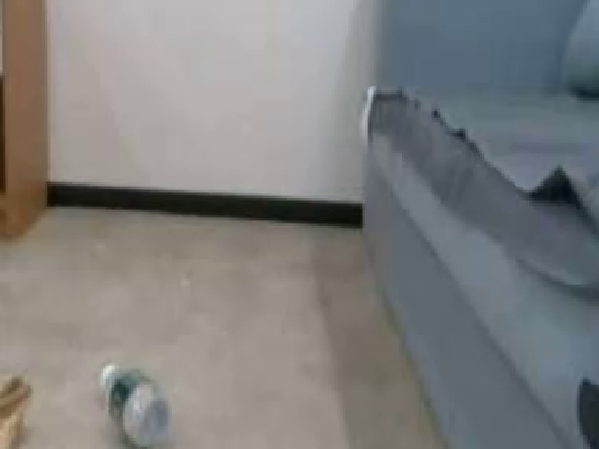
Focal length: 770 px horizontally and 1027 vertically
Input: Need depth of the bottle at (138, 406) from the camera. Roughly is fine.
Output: Roughly 88 cm.
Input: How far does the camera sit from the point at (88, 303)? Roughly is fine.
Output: Roughly 136 cm.
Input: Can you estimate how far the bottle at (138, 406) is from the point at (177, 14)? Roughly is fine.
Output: Roughly 117 cm.
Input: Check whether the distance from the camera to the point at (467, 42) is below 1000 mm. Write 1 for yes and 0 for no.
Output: 0
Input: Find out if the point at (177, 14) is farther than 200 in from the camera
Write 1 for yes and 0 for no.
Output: 0
